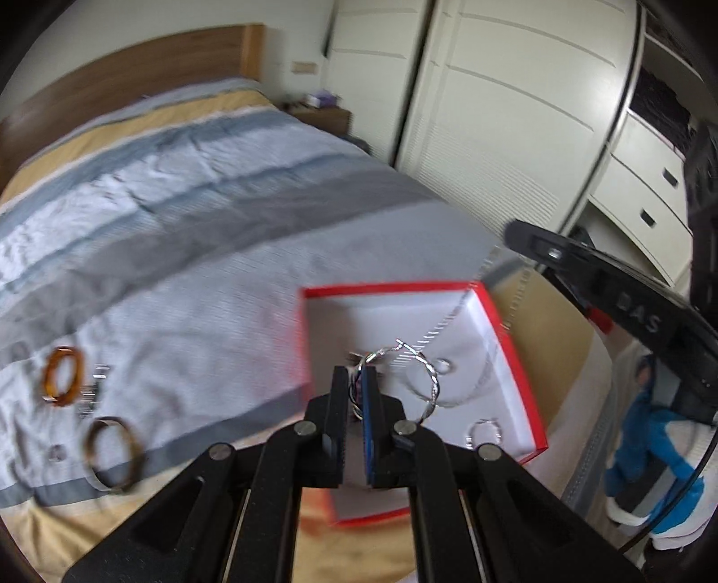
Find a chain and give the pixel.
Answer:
[452,315]

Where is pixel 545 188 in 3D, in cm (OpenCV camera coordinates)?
(71.1, -42.2, 78.5)

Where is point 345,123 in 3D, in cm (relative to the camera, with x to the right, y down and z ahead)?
(-6.3, -110.7, 146.2)

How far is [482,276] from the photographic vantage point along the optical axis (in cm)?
36.9

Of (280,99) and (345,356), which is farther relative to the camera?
(280,99)

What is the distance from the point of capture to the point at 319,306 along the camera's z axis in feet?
0.885

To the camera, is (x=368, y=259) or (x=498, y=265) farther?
(x=498, y=265)

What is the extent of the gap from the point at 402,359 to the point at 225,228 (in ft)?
0.962

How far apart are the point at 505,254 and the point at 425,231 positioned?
15.5cm

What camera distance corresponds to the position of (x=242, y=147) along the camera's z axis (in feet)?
1.953

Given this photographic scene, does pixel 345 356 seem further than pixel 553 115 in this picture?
No

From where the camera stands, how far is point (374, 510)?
173 mm

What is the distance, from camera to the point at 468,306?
1.041 ft

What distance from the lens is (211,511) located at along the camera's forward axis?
0.138 feet

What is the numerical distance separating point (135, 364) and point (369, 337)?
24.5 centimetres

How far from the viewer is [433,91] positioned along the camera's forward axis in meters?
0.967

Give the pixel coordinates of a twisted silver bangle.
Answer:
(394, 380)

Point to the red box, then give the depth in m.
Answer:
[515,359], 0.245 m

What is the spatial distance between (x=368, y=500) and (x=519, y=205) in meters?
1.116

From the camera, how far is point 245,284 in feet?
0.948
